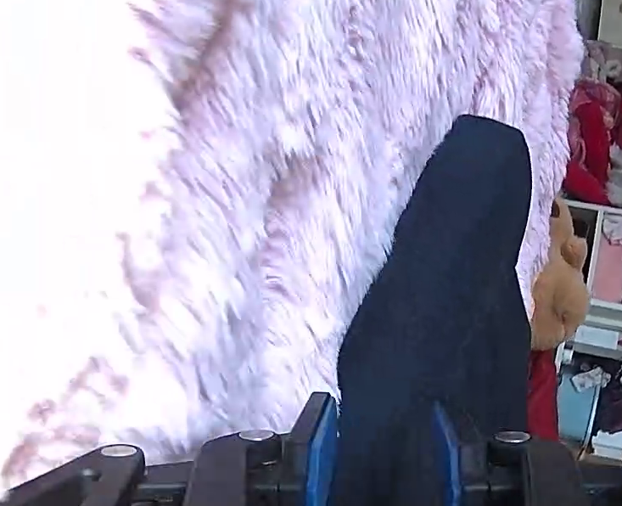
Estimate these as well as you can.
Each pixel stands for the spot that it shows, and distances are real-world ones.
point-to-point distance the spot at pixel (573,247)–the spot at pixel (573,145)	1.54 m
spatial distance the spot at pixel (619,9) to the spot at pixel (608,87)	0.44 m
estimated depth of the spot at pixel (619,9)	2.32 m
depth at the spot at pixel (608,190)	2.03 m
greater camera distance (the spot at pixel (573,145), the spot at pixel (573,247))	the spot at pixel (573,145)
